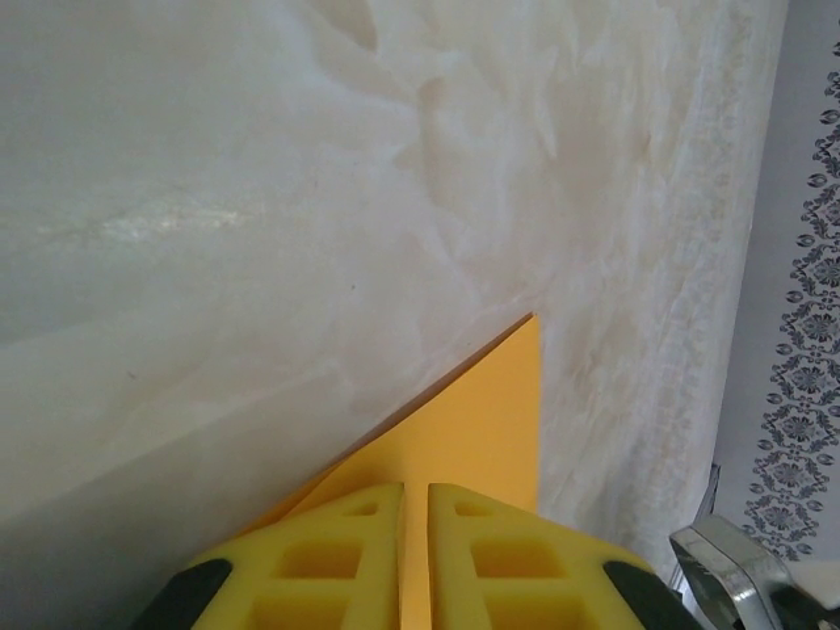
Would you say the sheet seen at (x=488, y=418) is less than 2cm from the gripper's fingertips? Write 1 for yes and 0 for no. 0
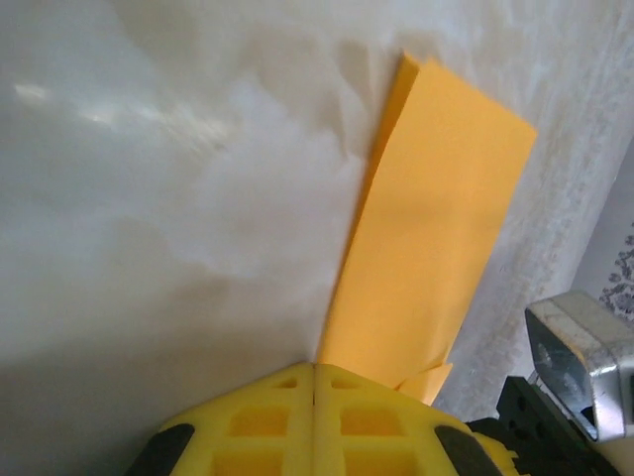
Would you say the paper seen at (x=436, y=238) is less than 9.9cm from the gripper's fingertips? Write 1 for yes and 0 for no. 1
